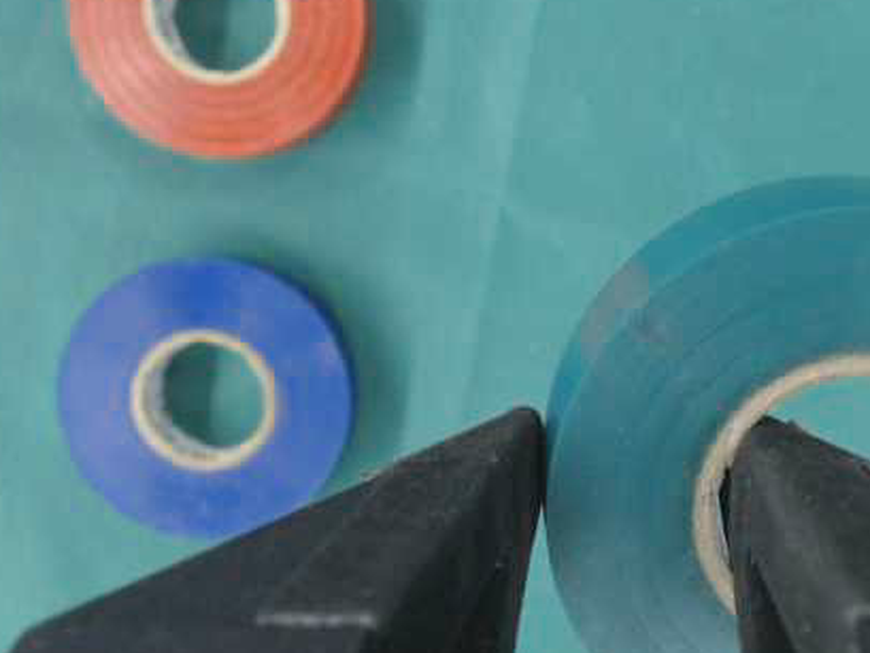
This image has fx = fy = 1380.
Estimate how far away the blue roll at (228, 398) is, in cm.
34.5
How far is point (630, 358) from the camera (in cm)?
14.4
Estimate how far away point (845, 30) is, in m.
0.368
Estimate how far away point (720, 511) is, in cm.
15.1
